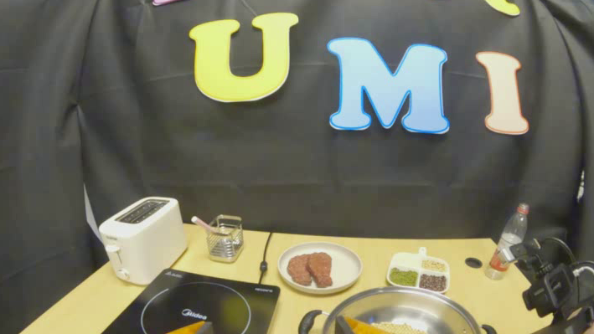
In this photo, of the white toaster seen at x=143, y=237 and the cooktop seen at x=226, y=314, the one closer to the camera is the cooktop.
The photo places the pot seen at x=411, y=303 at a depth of 0.442 m.
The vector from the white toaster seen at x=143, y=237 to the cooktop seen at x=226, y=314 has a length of 0.286 m.
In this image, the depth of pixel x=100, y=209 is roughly 0.889 m.
